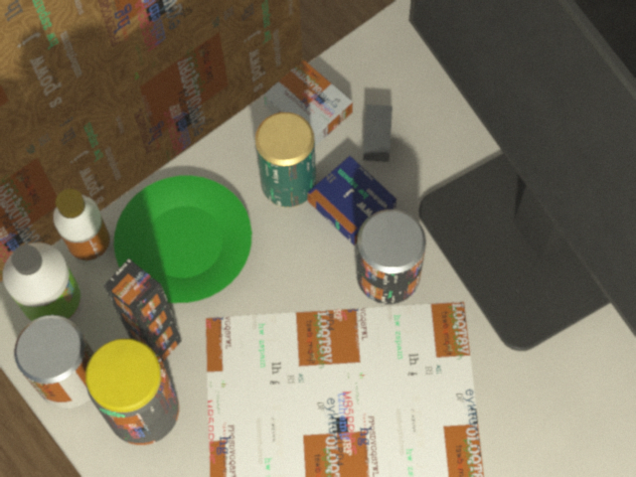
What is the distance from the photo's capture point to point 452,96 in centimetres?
151.6

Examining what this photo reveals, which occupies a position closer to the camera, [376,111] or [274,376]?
[274,376]

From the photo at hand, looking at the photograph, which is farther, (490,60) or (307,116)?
(307,116)

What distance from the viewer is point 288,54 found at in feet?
7.496

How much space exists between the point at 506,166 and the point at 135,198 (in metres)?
0.441

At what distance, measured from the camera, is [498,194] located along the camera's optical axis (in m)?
1.454

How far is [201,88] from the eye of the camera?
216.0 cm

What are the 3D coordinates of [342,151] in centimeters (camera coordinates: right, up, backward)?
(2.9, 10.5, -149.0)

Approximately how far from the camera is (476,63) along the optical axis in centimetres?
127.5

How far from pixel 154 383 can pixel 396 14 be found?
60.3cm

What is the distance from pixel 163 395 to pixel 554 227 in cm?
45.3

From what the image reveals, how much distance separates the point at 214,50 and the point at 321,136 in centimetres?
65.9

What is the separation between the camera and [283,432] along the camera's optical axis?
1358 millimetres

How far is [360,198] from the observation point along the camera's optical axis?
4.704ft

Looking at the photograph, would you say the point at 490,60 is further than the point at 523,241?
No

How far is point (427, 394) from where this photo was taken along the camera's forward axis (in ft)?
4.503

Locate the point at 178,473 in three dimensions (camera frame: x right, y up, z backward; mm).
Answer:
(-152, -256, -1343)
